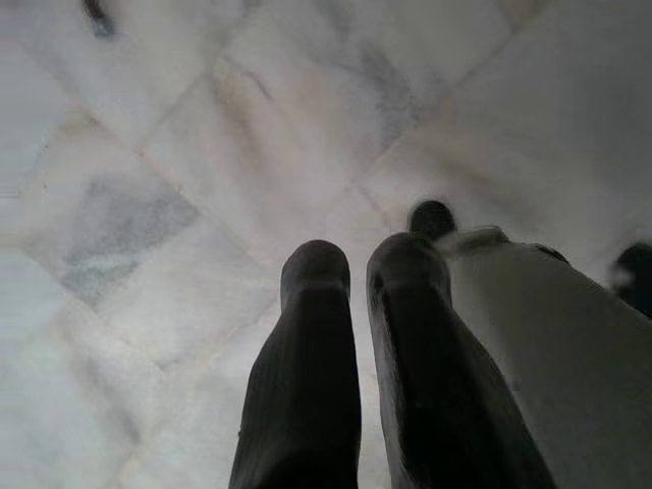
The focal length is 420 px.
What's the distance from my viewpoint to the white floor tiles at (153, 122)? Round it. 62 centimeters
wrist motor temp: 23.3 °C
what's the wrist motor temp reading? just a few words 23.3 °C
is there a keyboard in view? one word no
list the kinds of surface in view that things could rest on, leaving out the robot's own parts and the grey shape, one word floor
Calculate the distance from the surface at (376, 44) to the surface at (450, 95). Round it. 12 centimeters
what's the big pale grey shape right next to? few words the right black gripper finger
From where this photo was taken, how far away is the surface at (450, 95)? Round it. 57 centimeters
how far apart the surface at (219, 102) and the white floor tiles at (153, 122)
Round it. 11 centimeters
